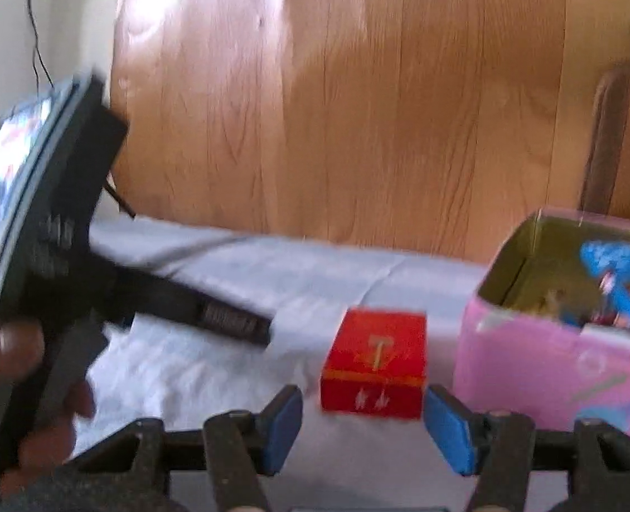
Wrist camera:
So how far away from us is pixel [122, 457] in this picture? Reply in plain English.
Around 7.4 cm.
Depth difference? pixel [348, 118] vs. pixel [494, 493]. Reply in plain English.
Estimated 41.0 cm.
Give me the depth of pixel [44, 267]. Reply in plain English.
I'd estimate 11.4 cm.
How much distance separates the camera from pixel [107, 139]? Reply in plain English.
Maybe 12.8 cm.
